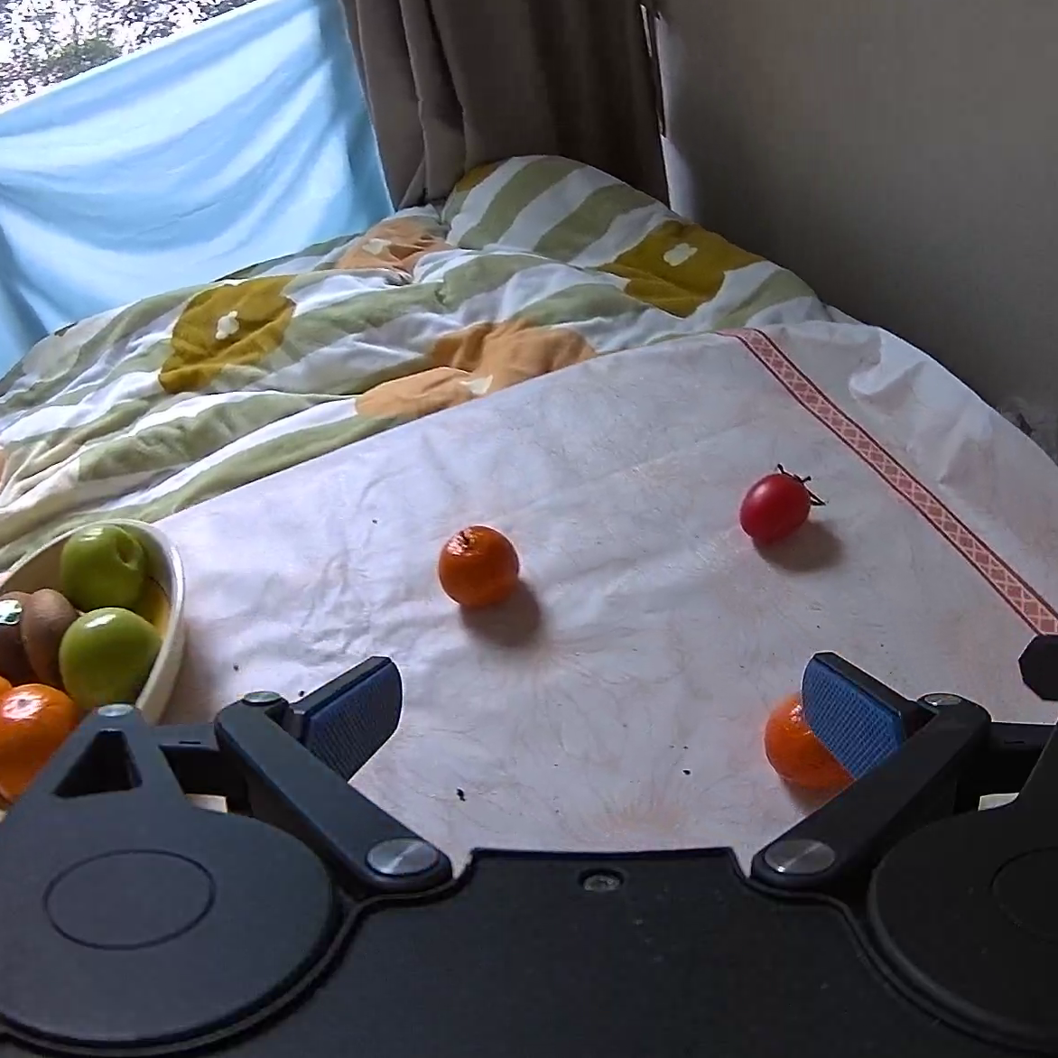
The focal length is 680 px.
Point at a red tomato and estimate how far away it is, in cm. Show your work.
Pixel: (780, 501)
Edge pixels: (747, 534), (803, 478)
Span in pixels = sqrt((803 - 747)^2 + (534 - 478)^2) = 79 px
Real span: about 3.8 cm
Distance = focal length * real span / span in pixels = 680 * 3.8 / 79 = 32.7 cm
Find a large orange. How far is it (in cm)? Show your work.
Pixel: (478, 562)
Edge pixels: (478, 525), (478, 606)
Span in pixels = 606 - 525 = 81 px
Real span: about 3.6 cm
Distance = focal length * real span / span in pixels = 680 * 3.6 / 81 = 30.2 cm
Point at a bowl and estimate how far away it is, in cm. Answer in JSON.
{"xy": [37, 570], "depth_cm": 30.9}
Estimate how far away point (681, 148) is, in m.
1.311
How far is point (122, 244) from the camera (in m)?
1.149
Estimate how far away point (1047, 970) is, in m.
0.038
